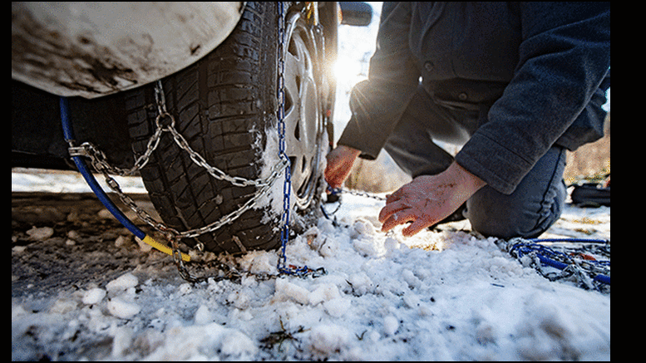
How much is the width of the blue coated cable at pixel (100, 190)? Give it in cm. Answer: 1.1 centimetres
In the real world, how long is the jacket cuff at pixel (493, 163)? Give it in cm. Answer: 12.6 centimetres
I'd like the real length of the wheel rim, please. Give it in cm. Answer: 36.6 centimetres
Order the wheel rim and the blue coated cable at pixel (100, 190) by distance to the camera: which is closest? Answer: the blue coated cable
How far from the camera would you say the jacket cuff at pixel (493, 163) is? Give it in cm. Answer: 62.4 centimetres
